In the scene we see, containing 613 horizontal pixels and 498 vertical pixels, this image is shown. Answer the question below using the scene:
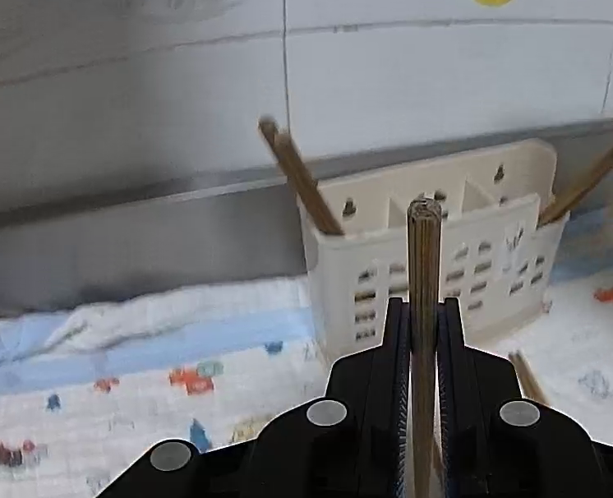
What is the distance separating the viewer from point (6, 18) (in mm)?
299

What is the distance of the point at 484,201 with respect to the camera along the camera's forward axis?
368mm

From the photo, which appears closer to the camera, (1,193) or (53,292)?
(1,193)

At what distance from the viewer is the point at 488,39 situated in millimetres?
385

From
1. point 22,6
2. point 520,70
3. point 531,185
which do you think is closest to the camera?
point 22,6

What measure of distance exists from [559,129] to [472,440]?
45.9cm

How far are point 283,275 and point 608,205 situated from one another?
0.37m

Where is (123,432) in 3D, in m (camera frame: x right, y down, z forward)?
(-0.142, 0.138, 0.347)

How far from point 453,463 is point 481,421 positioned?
1.1 centimetres

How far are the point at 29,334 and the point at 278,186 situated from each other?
264mm

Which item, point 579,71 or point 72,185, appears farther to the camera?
point 579,71

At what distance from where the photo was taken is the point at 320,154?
16.59 inches

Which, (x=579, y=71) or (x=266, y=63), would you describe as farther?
(x=579, y=71)

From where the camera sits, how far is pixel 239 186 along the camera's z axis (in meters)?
0.39

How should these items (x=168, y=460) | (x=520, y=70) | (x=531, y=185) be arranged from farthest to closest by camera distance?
1. (x=520, y=70)
2. (x=531, y=185)
3. (x=168, y=460)

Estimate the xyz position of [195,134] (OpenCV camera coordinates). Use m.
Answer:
(-0.090, -0.087, 0.388)

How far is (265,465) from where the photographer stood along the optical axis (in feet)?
0.24

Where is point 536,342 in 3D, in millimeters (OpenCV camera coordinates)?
(184, 81, 380)

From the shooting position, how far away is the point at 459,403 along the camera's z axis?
0.08 m

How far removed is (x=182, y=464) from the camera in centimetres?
7.5

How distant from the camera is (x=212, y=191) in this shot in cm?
39.1

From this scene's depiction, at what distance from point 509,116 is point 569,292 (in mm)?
177

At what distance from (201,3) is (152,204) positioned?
154 mm
